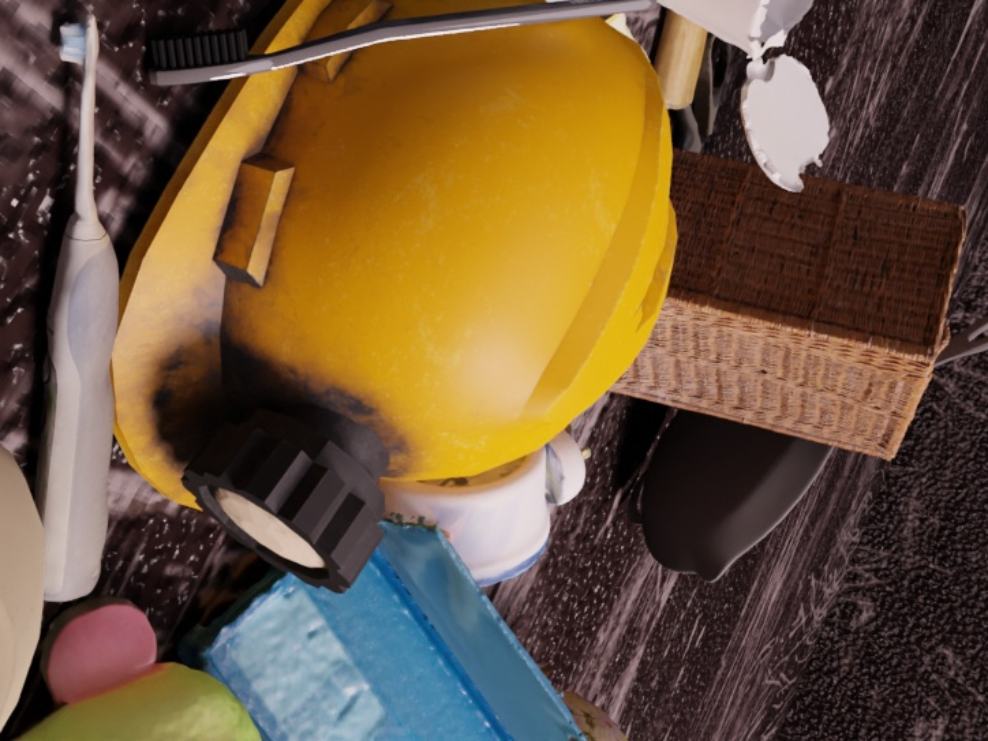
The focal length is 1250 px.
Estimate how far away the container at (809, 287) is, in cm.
72.8
